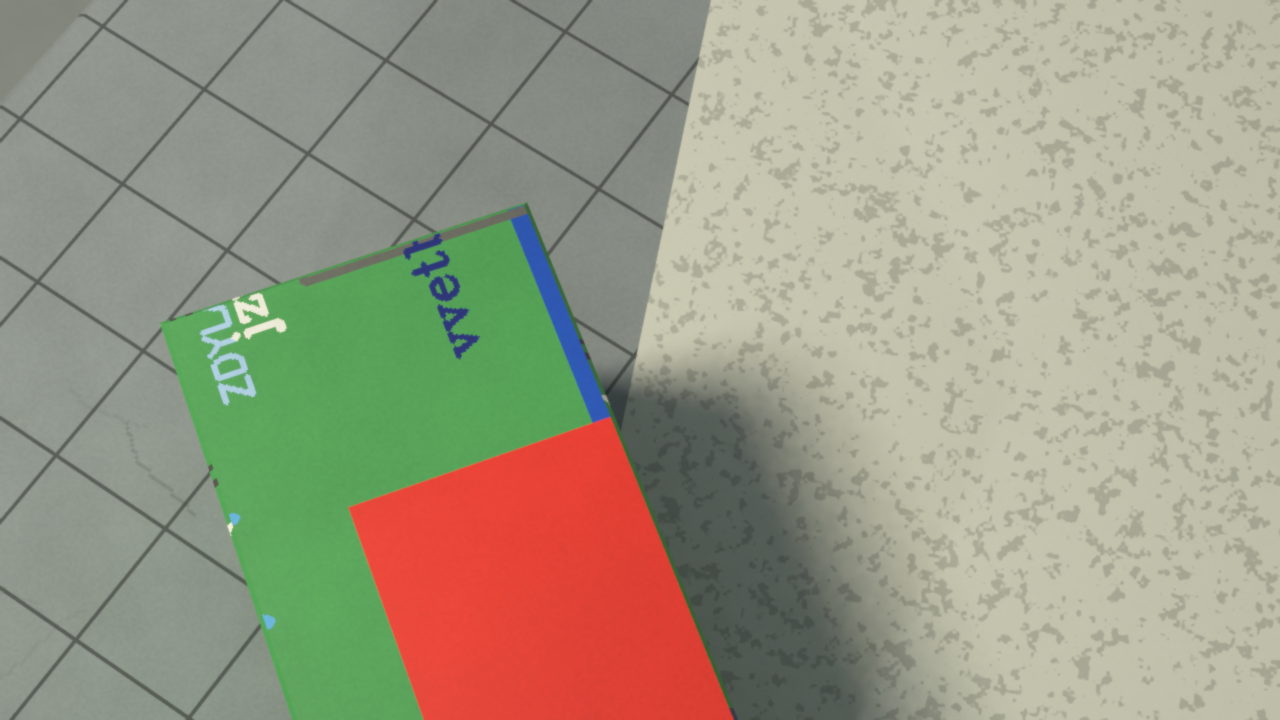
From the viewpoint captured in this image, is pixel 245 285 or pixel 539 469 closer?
pixel 539 469

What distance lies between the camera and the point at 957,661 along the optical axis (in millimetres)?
482

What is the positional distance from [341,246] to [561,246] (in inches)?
1.79

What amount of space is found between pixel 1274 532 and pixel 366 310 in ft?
0.621

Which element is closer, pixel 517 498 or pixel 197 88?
pixel 517 498

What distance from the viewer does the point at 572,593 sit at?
407mm

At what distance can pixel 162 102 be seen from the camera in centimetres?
53.1

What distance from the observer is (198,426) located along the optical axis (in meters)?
0.418

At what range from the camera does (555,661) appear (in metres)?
0.402

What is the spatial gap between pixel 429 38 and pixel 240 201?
5.5cm

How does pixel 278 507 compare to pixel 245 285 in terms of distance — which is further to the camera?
pixel 245 285

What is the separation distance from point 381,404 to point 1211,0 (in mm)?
226

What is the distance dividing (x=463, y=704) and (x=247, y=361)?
71 mm

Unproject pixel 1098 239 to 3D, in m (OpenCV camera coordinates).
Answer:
(0.095, -0.025, 0.520)

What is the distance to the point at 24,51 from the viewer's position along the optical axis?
1.444 m

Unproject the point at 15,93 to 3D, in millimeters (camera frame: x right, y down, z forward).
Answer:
(-133, -57, 531)

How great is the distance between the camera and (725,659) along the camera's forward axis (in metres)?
0.482

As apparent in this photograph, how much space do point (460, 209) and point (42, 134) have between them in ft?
0.296

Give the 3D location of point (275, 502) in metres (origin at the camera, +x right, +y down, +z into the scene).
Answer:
(-0.060, 0.023, 0.412)

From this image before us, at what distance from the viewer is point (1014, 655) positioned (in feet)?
1.584

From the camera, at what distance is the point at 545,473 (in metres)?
0.415
